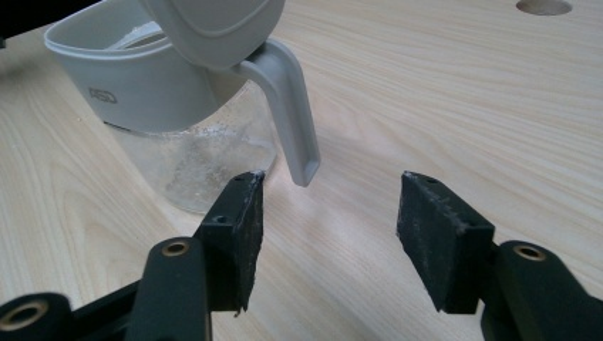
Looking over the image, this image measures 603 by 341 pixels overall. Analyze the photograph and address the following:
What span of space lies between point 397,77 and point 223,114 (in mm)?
176

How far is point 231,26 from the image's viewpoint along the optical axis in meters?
0.107

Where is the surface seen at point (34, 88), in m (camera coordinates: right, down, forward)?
(-0.283, -0.086, 0.326)

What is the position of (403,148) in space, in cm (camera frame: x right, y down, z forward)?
(6.8, -1.4, 20.6)

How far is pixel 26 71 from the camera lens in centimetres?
35.8

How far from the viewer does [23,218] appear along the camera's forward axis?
20.2 cm

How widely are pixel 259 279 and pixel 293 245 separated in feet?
0.082

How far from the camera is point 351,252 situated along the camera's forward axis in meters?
0.160

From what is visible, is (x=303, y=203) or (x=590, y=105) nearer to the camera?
(x=303, y=203)

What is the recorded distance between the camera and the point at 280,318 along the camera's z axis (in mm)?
141

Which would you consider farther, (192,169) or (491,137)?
(491,137)

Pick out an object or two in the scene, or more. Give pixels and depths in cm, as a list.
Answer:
- jar (177, 93): 12.3 cm

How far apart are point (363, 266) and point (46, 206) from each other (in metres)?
0.210

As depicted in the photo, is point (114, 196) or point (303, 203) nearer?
point (303, 203)

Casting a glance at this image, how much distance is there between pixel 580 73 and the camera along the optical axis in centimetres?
24.0

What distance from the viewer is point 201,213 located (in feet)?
0.614

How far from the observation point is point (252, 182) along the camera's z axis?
0.309 feet

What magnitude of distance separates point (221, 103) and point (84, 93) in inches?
2.31
